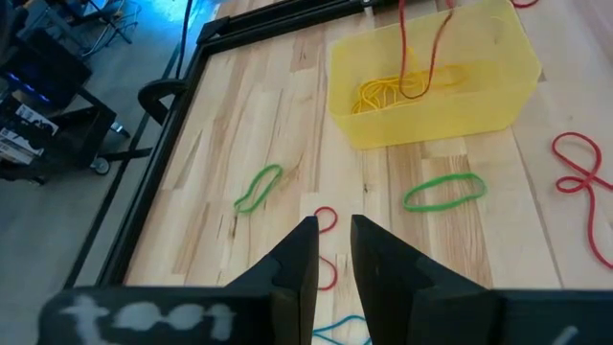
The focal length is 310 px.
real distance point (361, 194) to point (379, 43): 7.2 inches
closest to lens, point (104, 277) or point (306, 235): Point (306, 235)
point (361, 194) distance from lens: 12.9 inches
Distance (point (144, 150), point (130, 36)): 69.5 inches
